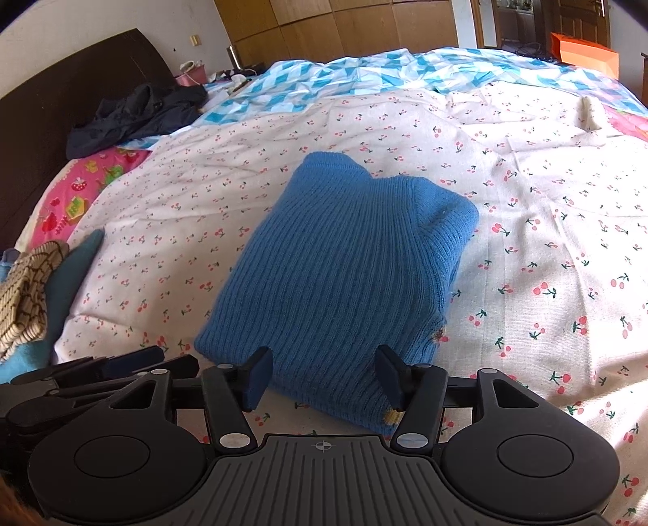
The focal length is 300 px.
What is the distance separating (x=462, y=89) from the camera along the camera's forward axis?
493 mm

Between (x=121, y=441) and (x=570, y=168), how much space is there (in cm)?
42.8

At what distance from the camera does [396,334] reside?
17.1 cm

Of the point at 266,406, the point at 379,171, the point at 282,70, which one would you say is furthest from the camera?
the point at 282,70

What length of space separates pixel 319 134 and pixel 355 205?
263 mm

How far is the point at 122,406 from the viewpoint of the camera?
0.204ft

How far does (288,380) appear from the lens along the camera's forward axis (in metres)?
0.178

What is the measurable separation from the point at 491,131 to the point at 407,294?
34.2 cm

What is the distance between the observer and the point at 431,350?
17.2 cm

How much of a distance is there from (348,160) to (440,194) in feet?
0.401

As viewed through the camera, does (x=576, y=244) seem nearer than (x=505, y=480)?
No

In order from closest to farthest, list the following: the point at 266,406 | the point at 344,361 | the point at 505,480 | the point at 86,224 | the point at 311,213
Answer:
the point at 505,480
the point at 344,361
the point at 266,406
the point at 311,213
the point at 86,224

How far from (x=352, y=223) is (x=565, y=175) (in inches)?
10.55

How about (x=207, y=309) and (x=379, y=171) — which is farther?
(x=379, y=171)

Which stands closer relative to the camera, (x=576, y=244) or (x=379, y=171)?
(x=576, y=244)

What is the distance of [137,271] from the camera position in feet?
1.166

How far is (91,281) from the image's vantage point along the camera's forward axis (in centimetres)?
37.1

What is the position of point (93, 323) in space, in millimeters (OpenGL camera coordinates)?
(-297, -56, -303)

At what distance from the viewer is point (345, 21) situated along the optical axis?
154.5 cm

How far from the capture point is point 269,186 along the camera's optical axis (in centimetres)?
39.7

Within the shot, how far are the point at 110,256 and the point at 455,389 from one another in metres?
0.505

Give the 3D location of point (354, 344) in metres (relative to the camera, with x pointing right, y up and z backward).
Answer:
(0.018, -0.038, -0.174)

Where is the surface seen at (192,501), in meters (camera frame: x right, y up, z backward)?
(-0.023, -0.038, -0.038)
